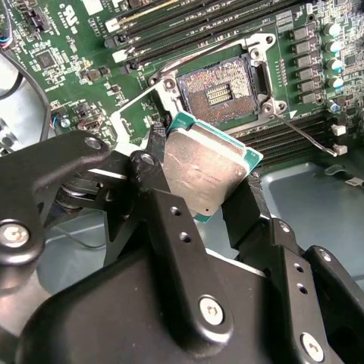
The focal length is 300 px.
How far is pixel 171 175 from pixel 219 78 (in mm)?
128

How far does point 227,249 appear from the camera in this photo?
0.237 m

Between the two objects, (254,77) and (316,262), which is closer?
(316,262)

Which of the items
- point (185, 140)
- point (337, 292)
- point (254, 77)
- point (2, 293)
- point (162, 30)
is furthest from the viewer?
point (254, 77)

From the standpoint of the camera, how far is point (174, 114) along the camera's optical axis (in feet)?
0.811

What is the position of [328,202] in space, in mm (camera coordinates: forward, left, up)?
(245, -120, -17)

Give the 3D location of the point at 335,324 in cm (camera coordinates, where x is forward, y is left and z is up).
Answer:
(9.3, -4.8, -4.5)

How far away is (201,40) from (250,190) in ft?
0.464

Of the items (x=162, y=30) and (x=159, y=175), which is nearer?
(x=159, y=175)

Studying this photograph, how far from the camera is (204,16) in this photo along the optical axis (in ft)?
0.705

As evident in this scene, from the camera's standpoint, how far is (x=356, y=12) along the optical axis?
0.711 feet

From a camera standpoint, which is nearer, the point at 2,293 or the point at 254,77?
the point at 2,293

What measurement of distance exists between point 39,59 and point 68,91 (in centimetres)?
3.1

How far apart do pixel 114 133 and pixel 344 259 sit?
206mm

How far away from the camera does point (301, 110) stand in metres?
0.258

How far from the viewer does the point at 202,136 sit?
14.0 centimetres

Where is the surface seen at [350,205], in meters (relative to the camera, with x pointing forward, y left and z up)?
(0.234, -0.132, -0.019)

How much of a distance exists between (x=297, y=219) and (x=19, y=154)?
214mm

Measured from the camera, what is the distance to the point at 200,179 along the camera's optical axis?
146 mm

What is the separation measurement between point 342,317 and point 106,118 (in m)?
0.227

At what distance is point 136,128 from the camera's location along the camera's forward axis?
26.7 cm

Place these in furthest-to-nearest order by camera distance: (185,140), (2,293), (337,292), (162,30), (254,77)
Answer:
(254,77) > (162,30) > (185,140) > (337,292) > (2,293)

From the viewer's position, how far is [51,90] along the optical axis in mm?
247
